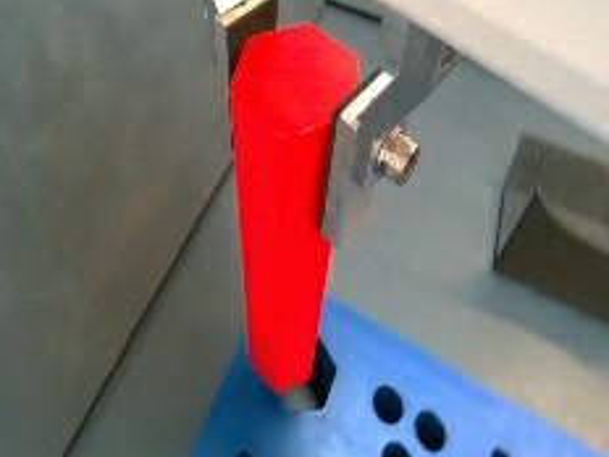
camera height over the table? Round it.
~12 in
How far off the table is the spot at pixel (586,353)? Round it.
~0 in
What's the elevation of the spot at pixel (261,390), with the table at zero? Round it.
~2 in
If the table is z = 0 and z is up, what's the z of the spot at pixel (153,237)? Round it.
~1 in
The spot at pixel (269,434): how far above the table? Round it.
~2 in
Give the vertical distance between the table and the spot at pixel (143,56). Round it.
~4 in
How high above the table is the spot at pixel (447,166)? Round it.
~0 in
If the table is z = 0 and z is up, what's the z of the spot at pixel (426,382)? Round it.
~2 in
